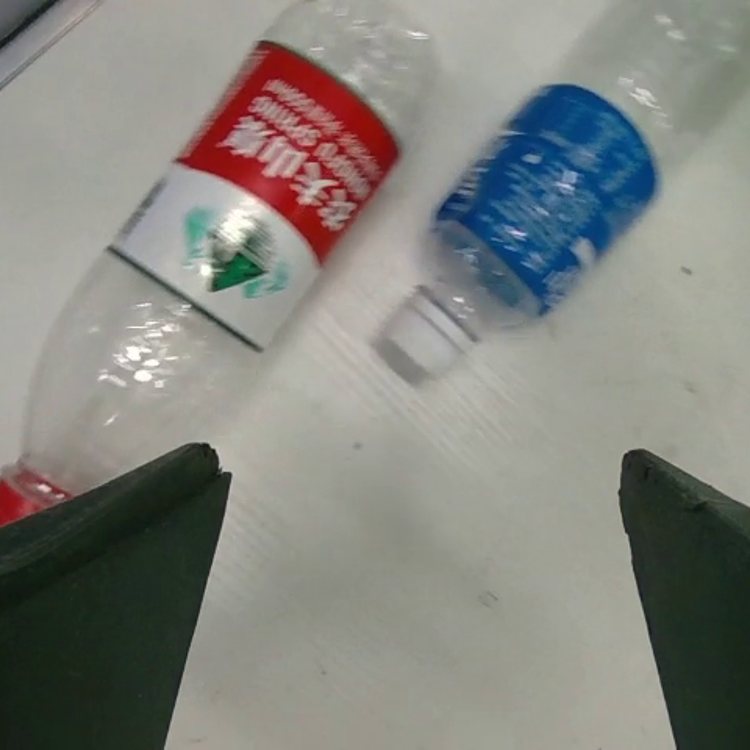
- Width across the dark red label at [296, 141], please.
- 5.8 cm
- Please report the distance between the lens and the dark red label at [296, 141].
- 22.3 cm
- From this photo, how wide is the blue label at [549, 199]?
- 6.8 cm
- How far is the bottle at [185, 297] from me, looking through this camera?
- 21.6 cm
